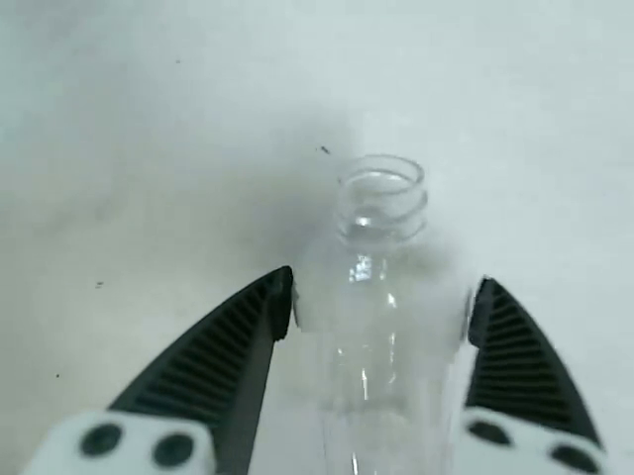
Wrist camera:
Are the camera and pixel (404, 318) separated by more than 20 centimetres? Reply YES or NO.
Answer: NO
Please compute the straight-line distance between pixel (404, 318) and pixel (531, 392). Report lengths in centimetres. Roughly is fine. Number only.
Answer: 6
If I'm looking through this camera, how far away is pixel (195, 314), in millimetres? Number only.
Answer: 150
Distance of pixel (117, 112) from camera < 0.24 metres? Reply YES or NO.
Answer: YES
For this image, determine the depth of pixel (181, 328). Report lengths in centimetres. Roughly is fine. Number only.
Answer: 15
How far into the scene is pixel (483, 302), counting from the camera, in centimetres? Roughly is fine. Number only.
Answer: 12
